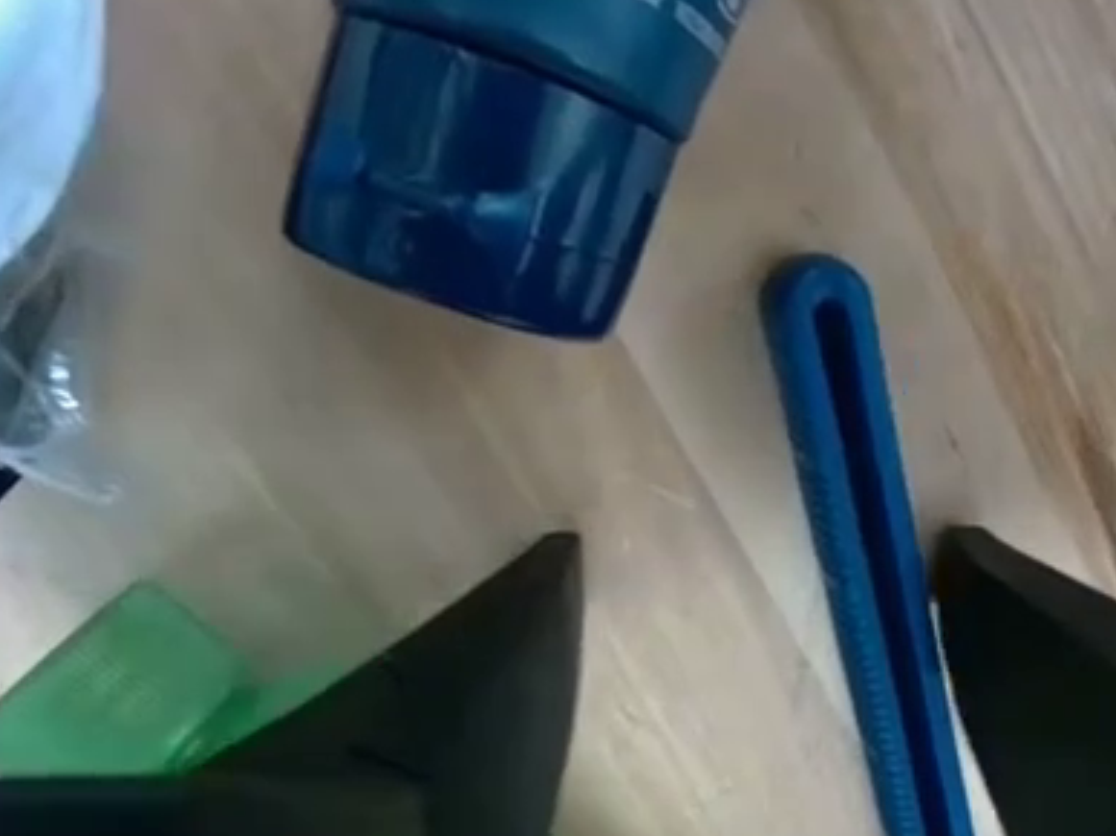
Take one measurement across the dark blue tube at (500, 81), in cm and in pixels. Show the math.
True span ≈ 2.9 cm
Endpoints: (332, 37), (689, 131)
Apparent span = sqrt((689 - 332)^2 + (131 - 37)^2) = 369 px
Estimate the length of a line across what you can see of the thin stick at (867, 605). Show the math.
True span ≈ 1.0 cm
Endpoints: (833, 613), (928, 592)
Apparent span = sqrt((928 - 833)^2 + (613 - 592)^2) = 97 px
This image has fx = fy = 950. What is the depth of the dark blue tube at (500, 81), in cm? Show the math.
Depth = focal length * true span / apparent span = 950 * 2.9 / 369 = 7.5 cm
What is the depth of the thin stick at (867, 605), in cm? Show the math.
Depth = focal length * true span / apparent span = 950 * 1.0 / 97 = 9.8 cm
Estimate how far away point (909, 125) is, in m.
0.082
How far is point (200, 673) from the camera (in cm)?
9.7
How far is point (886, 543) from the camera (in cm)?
9.4
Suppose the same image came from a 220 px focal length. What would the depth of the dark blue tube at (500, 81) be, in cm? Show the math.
Depth = focal length * true span / apparent span = 220 * 2.9 / 369 = 1.7 cm
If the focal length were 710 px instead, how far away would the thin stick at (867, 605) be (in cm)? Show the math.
Depth = focal length * true span / apparent span = 710 * 1.0 / 97 = 7.3 cm
